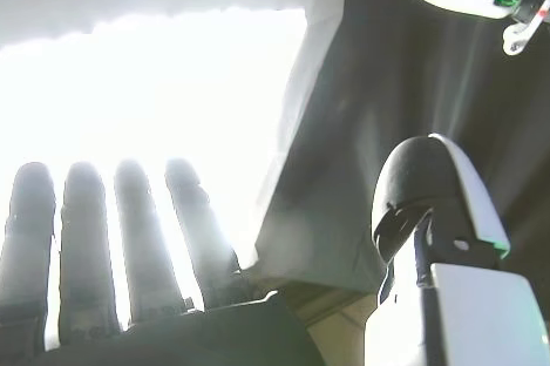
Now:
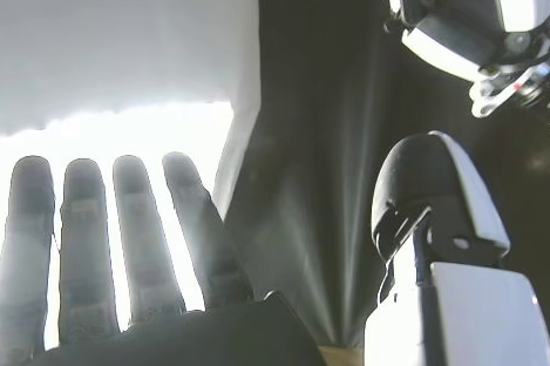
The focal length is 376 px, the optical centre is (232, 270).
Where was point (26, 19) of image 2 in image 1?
out of view
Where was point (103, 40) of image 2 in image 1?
out of view
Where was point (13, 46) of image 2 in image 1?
out of view
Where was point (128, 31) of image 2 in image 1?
out of view
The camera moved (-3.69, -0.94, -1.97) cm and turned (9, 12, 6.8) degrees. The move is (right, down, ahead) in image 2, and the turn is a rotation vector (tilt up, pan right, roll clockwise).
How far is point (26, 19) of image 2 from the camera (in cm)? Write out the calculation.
Same point in image 1: out of view, so can't triangulate
Estimated depth ≈ 26.3 cm
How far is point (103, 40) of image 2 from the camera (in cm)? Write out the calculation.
Same point in image 1: out of view, so can't triangulate
Estimated depth ≈ 31.2 cm
